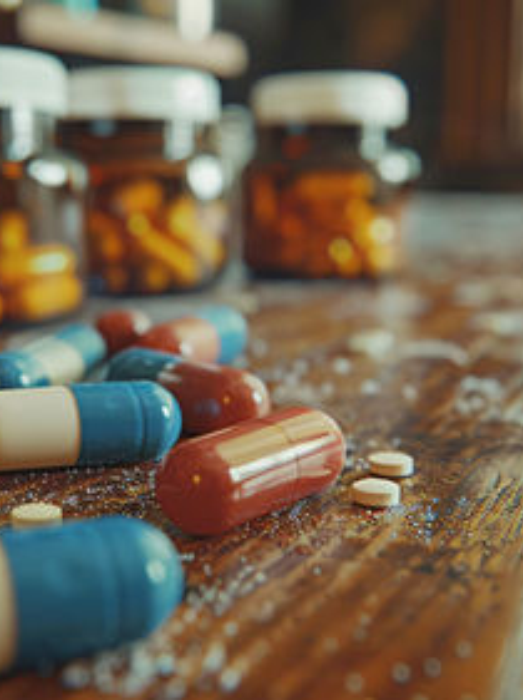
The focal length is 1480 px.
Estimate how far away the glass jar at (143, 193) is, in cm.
23.6
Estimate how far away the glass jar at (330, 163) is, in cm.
26.8
